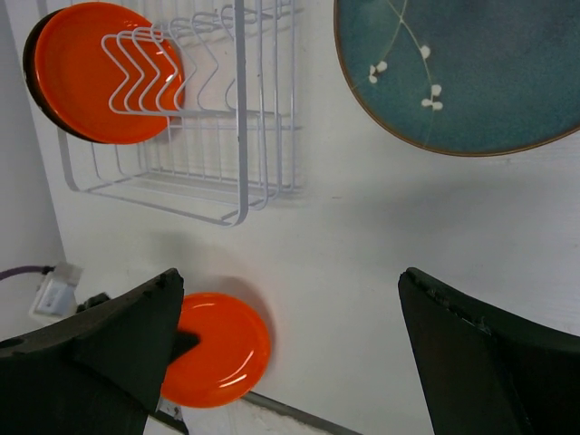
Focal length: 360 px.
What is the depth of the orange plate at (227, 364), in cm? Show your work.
Real span ≈ 14.6 cm
Edges: (206, 407), (234, 298)
Apparent span = √((234 − 206)² + (407 − 298)²) = 113 px
Distance = focal length × real span ÷ apparent span = 360 × 14.6 ÷ 113 = 46.5 cm
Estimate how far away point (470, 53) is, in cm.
24.5
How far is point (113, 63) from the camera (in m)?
0.390
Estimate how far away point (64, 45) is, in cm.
36.3
